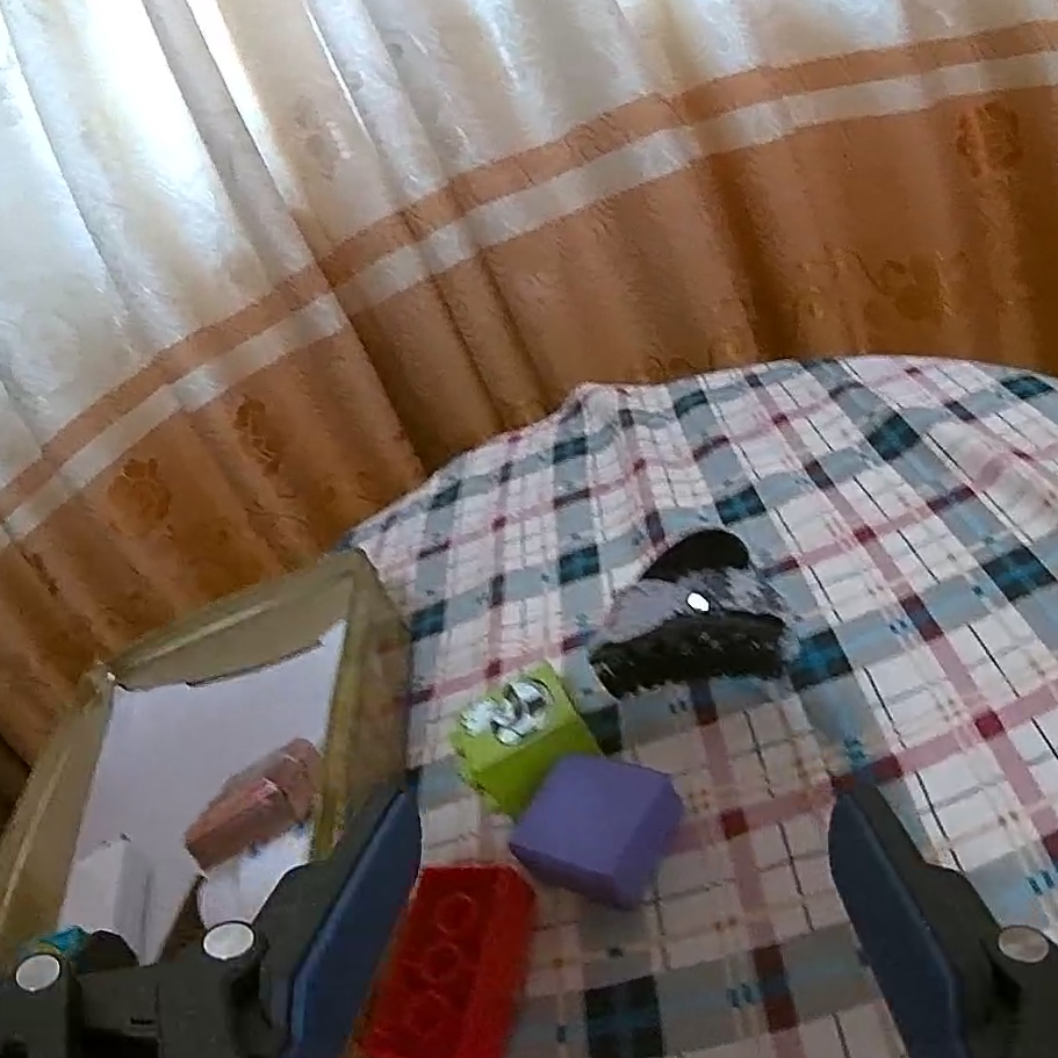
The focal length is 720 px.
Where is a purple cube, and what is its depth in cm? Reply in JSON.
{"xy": [601, 833], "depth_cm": 19.3}
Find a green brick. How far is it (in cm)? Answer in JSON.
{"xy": [525, 732], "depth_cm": 21.9}
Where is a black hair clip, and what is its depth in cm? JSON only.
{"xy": [688, 628], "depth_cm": 23.5}
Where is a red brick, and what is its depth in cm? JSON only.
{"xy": [450, 965], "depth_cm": 17.9}
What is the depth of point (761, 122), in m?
0.473
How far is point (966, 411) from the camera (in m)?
0.302
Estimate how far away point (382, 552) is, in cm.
40.5
